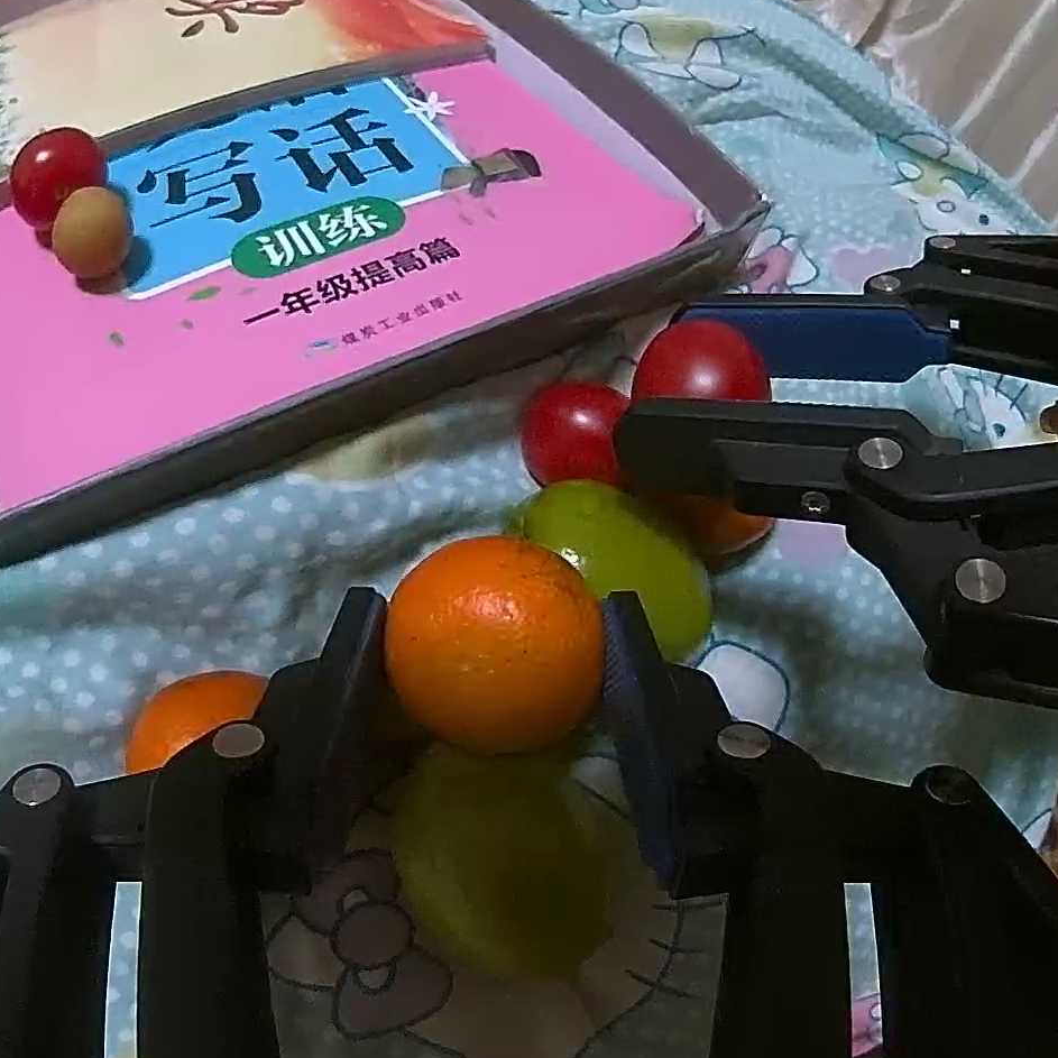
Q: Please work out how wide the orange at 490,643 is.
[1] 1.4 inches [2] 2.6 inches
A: 1
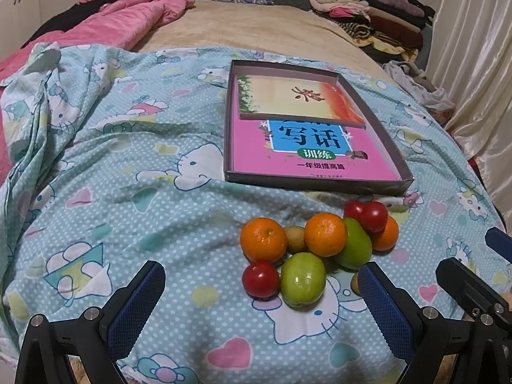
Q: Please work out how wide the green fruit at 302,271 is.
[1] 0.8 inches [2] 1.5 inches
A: 2
